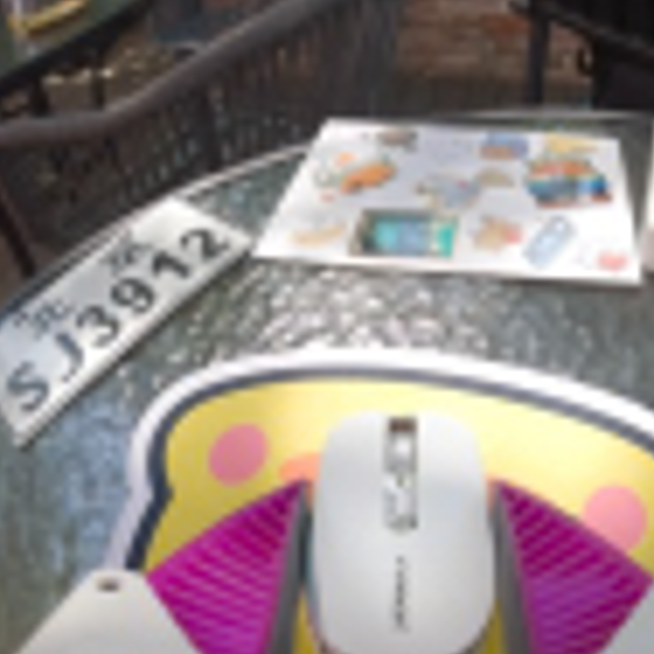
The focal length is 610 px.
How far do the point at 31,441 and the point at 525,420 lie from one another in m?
0.228

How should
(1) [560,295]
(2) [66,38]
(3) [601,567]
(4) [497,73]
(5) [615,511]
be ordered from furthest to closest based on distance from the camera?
(4) [497,73] > (2) [66,38] > (1) [560,295] > (5) [615,511] > (3) [601,567]

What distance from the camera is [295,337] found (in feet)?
0.956

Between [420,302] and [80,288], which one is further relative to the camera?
[80,288]

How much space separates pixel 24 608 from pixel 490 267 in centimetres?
27.4

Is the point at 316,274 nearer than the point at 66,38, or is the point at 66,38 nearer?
the point at 316,274

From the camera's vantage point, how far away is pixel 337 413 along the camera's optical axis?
0.257 m

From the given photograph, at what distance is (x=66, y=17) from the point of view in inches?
36.27

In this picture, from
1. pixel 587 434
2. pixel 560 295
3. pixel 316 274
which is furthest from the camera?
pixel 316 274

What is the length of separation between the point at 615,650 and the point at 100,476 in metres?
0.225

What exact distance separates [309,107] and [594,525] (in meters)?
0.550

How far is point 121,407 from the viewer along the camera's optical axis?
277 millimetres

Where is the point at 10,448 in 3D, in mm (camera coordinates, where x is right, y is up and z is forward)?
(-157, -63, 267)

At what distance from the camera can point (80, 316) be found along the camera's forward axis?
324 millimetres

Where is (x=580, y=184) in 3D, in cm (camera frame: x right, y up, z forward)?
(15.3, 8.5, 34.0)

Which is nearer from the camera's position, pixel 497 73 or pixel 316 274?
pixel 316 274

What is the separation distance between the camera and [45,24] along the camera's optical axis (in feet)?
3.014

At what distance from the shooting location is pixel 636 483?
0.208m

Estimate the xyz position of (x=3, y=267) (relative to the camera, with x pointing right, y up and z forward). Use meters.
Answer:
(-1.032, 0.159, 1.727)

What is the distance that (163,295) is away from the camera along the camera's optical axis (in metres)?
0.326

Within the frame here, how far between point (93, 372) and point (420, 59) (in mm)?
2049

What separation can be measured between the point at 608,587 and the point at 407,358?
0.176 m

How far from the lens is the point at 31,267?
3.690ft
